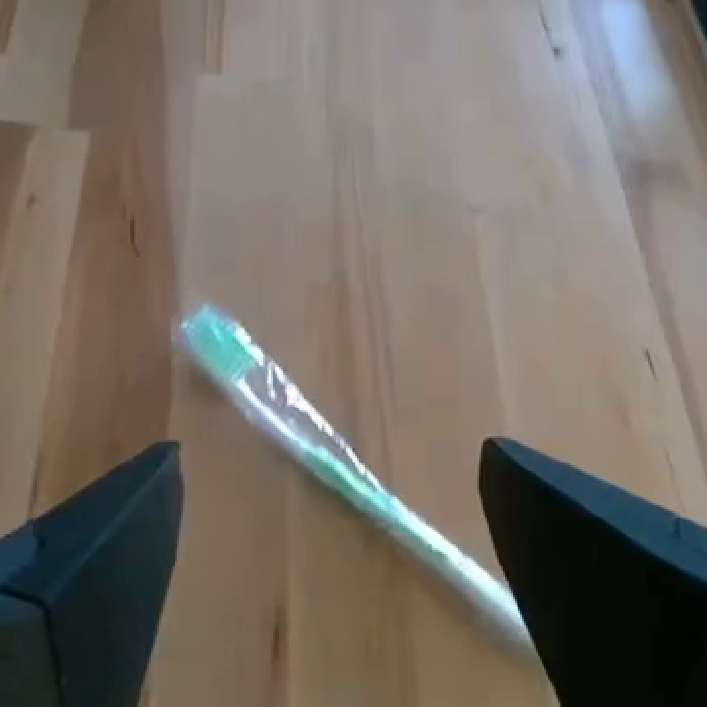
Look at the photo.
[request] Does the TCP fall short of the white toothbrush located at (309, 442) after 27 cm along its heading? True or false?
[reply] false
